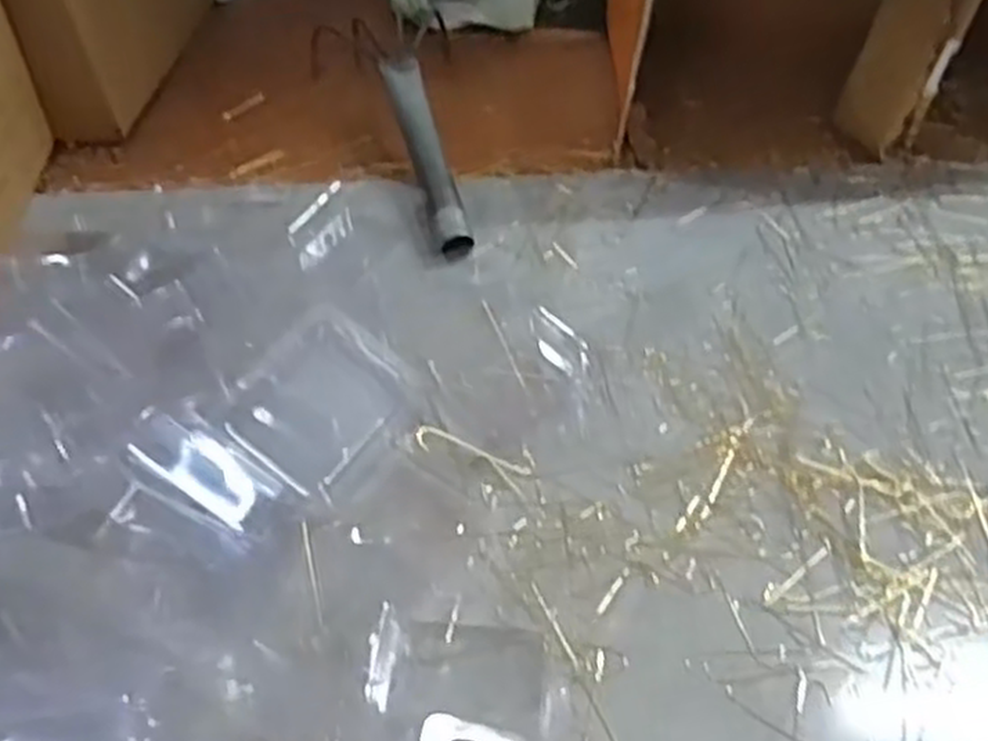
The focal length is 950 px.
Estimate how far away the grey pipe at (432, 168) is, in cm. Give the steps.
Edges: (395, 57), (458, 257)
Physical span ≈ 14.8 cm
Span in pixels = √((458 - 395)² + (257 - 57)²) = 210 px
Depth = focal length × physical span / span in pixels = 950 × 14.8 / 210 = 67.0 cm
